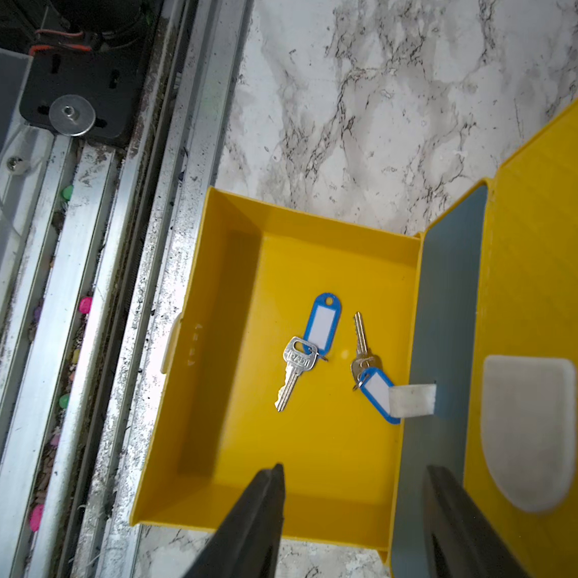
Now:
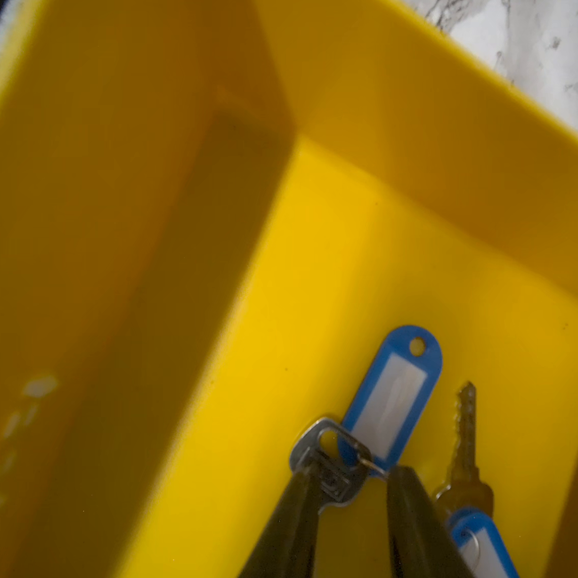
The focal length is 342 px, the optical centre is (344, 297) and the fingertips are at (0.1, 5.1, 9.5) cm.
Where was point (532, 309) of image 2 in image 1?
[384, 273]
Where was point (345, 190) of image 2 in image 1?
[286, 246]
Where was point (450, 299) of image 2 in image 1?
[342, 278]
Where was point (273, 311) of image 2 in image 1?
[266, 299]
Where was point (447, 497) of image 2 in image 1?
[357, 363]
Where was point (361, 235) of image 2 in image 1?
[297, 262]
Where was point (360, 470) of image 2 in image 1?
[314, 355]
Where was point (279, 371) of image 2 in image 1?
[273, 322]
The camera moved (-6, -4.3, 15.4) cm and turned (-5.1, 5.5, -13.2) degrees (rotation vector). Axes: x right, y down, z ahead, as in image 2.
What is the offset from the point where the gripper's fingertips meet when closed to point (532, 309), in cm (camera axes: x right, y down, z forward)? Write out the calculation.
Match in image 1: (384, 273)
Lens distortion: small
Without the rotation = (384, 273) rotated by (5.1, -5.5, 13.2) degrees = (359, 249)
Parallax in x = 359 − 532 = -173 px
Pixels from centre = 359 − 344 = 15 px
Depth = (focal length × move right − pixels from centre × move ahead) ÷ parallax = (342 × (-6) − 15 × 15.4) ÷ (-173) = (-2052 − 231) ÷ (-173) = -2283 ÷ (-173) = 13.2 cm
Right of the camera = (x − centre x) × depth ÷ focal length = (532 − 344) × 13.2 ÷ 342 = 7.3 cm
Down from the camera = (y − centre y) × depth ÷ focal length = (309 − 297) × 13.2 ÷ 342 = 0.5 cm
From the fingertips = (right, down, depth) − fingertips = (7.3, 0.5, 13.2) − (0.1, 5.1, 9.5) = (7.2, -4.6, 3.7) cm
Between the fingers? no
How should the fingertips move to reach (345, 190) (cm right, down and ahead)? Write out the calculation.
Match in image 1: (286, 246)
Lens distortion: small
Without the rotation = (286, 246) rotated by (5.1, -5.5, 13.2) degrees = (268, 197)
Parallax in x = 268 − 345 = -77 px
Pixels from centre = 268 − 344 = -76 px
Depth = (focal length × move right − pixels from centre × move ahead) ÷ parallax = (342 × (-6) − (-76) × 15.4) ÷ (-77) = (-2052 − (-1170.4)) ÷ (-77) = -881.6 ÷ (-77) = 11.4 cm
Right of the camera ≈ 0.0 cm
Down from the camera ≈ -3.3 cm
From the fingertips = (right, down, depth) − fingertips = (0.0, -3.3, 11.4) − (0.1, 5.1, 9.5) = (-0.1, -8.4, 1.9) cm
Between the fingers? no
